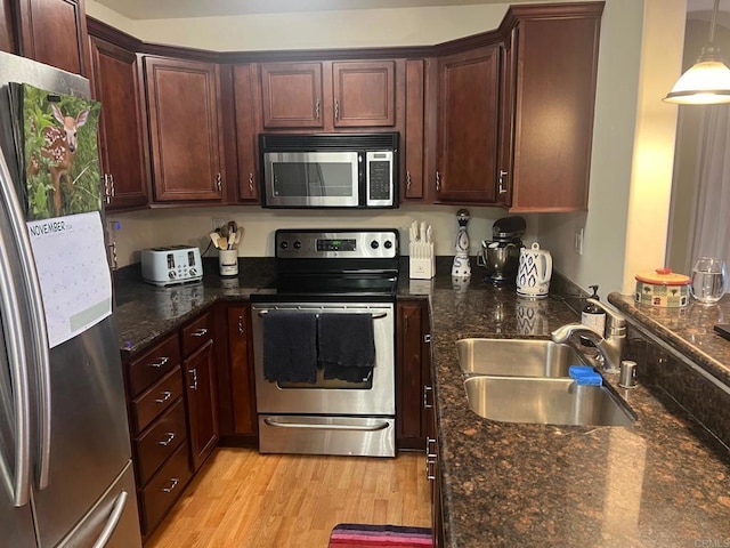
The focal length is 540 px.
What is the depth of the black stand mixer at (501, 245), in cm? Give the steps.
Edges: (515, 215), (495, 282)
Actual size ≈ 39.3 cm
Size in the image = √((515 - 495)² + (282 - 215)²) = 70 px
Distance from the camera = focal length × actual size / size in the image = 540 × 39.3 / 70 = 303.2 cm
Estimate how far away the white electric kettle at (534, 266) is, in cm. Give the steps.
Edges: (537, 242), (528, 297)
Actual size ≈ 27.2 cm
Size in the image = √((537 - 528)² + (297 - 242)²) = 56 px
Distance from the camera = focal length × actual size / size in the image = 540 × 27.2 / 56 = 262.3 cm
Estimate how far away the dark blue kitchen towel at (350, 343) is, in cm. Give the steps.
Edges: (346, 313), (346, 381)
Actual size ≈ 34.8 cm
Size in the image = 381 - 313 = 68 px
Distance from the camera = focal length × actual size / size in the image = 540 × 34.8 / 68 = 276.4 cm
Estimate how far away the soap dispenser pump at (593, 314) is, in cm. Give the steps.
Edges: (598, 285), (591, 329)
Actual size ≈ 14.7 cm
Size in the image = √((598 - 591)² + (329 - 285)²) = 45 px
Distance from the camera = focal length × actual size / size in the image = 540 × 14.7 / 45 = 176.4 cm
